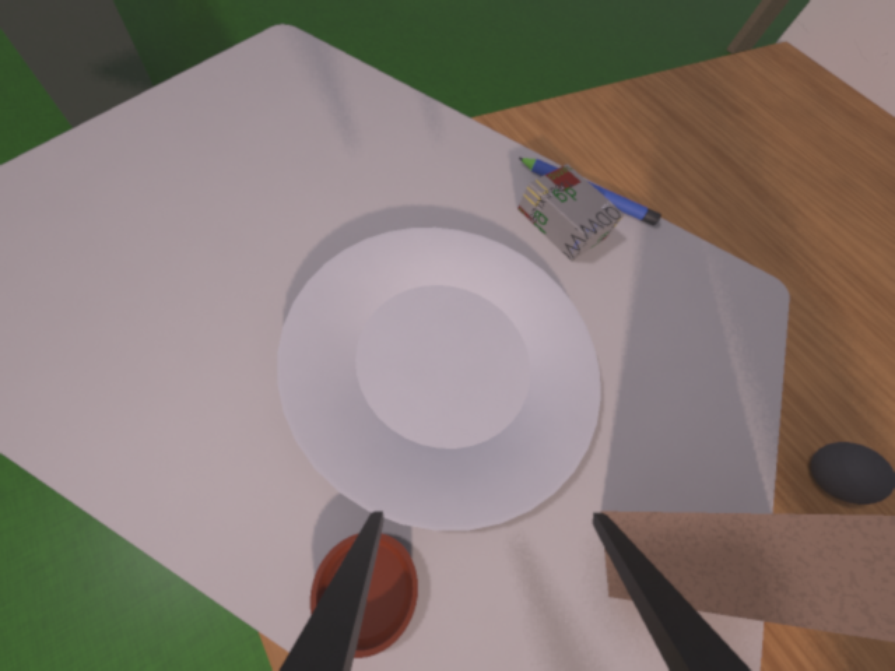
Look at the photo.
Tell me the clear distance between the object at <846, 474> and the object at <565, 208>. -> Approximately 21.5 cm
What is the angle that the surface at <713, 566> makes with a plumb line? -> Approximately 37°
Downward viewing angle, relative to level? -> Approximately 61°
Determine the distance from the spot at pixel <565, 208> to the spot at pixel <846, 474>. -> Approximately 25.8 cm
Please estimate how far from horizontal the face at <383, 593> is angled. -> Approximately 0°
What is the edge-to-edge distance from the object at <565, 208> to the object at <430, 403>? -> Approximately 4.3 cm
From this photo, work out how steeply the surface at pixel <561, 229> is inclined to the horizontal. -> Approximately 90°
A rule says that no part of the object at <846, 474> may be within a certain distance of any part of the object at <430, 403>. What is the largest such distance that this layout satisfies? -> Approximately 15.7 cm
